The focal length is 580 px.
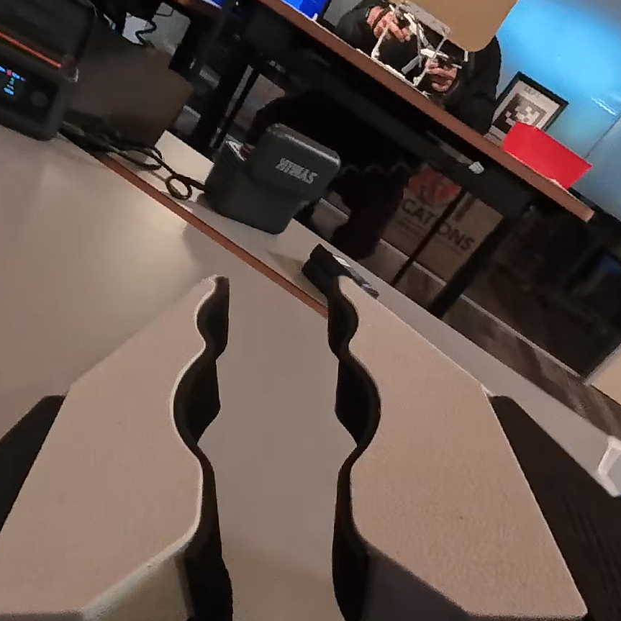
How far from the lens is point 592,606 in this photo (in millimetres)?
65

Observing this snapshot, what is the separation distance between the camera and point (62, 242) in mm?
311

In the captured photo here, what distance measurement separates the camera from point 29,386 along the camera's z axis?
216mm

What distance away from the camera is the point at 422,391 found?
0.096 meters

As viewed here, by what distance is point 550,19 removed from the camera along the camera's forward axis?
11.198 ft

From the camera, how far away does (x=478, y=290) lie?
13.127 ft

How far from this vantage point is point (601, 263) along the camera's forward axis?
12.380 ft

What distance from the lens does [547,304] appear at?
3.932 meters

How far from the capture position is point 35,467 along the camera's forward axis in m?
0.079
